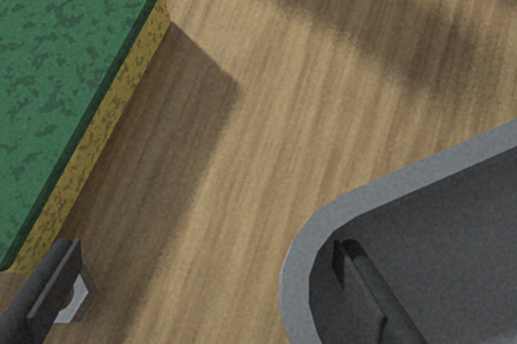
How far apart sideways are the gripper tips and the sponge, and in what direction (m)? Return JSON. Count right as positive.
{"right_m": -0.067}
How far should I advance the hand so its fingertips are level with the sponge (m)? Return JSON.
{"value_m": 0.030}
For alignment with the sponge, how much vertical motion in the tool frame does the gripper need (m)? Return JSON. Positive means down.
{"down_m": -0.044}
